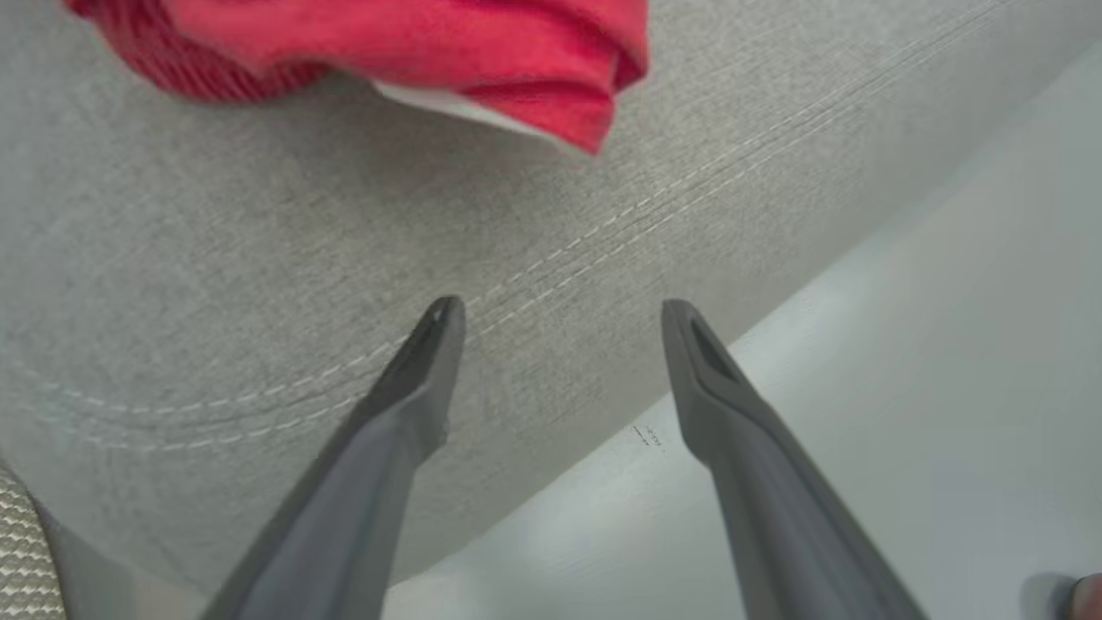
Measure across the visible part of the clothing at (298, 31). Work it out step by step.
True span ≈ 10.5 cm
Edges: (101, 31), (646, 31)
Apparent span = 646 - 101 = 545 px
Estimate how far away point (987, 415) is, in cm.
45.5
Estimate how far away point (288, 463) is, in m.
0.123
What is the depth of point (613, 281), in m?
0.150
